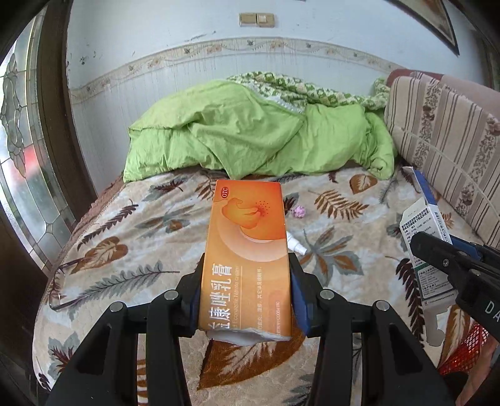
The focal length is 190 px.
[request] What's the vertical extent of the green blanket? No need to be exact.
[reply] The green blanket stands 328 mm high.
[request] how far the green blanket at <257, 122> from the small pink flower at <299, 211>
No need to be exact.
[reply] The actual distance between the green blanket at <257, 122> and the small pink flower at <299, 211> is close to 329 mm.
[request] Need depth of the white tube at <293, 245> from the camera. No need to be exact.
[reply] The range from the camera to the white tube at <293, 245> is 352 mm.
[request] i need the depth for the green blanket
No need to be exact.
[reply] The estimated depth of the green blanket from the camera is 575 mm.
